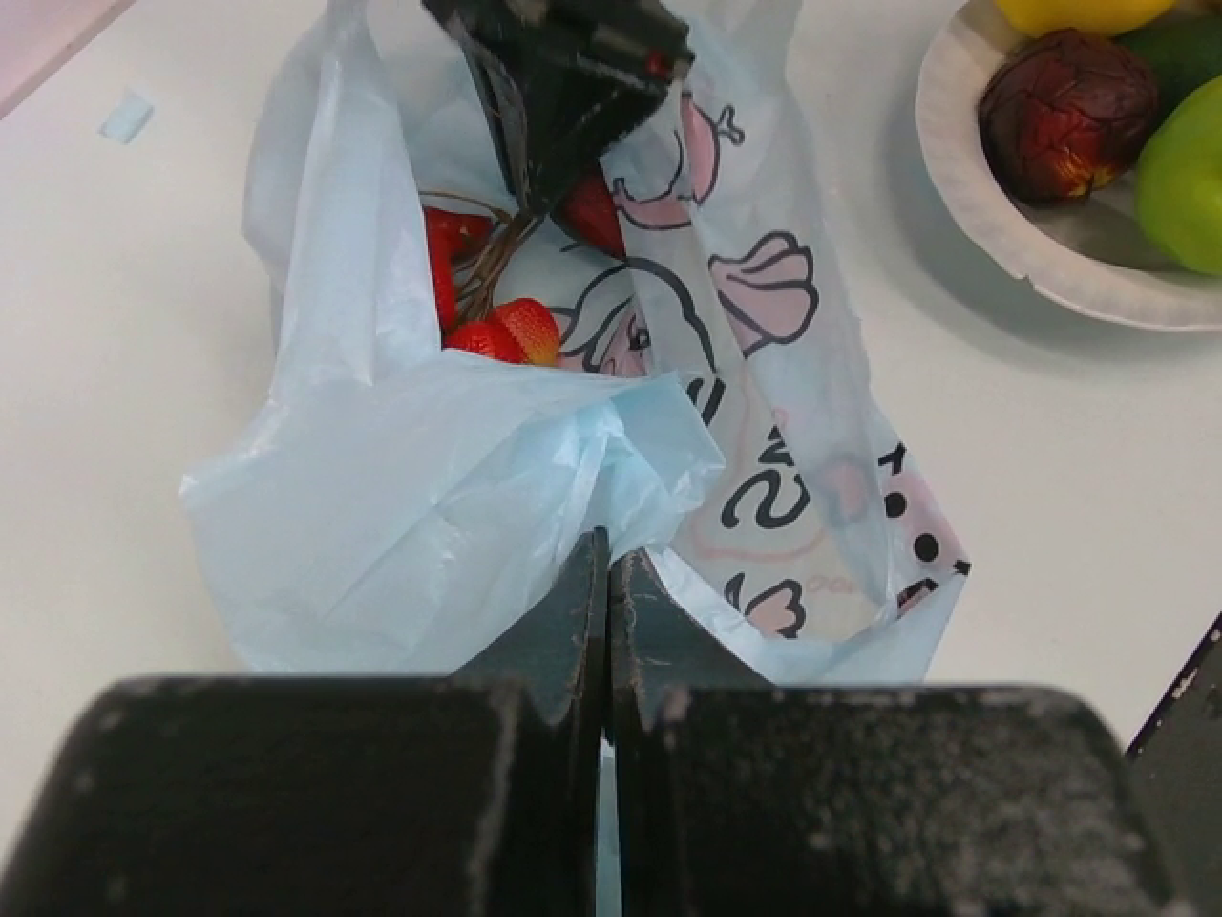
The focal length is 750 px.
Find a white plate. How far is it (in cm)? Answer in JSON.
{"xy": [1083, 256], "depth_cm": 34.2}
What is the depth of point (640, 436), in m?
0.171
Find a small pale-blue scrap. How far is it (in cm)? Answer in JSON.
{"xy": [134, 113], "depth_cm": 47.2}
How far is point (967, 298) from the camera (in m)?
0.362
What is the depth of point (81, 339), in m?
0.425
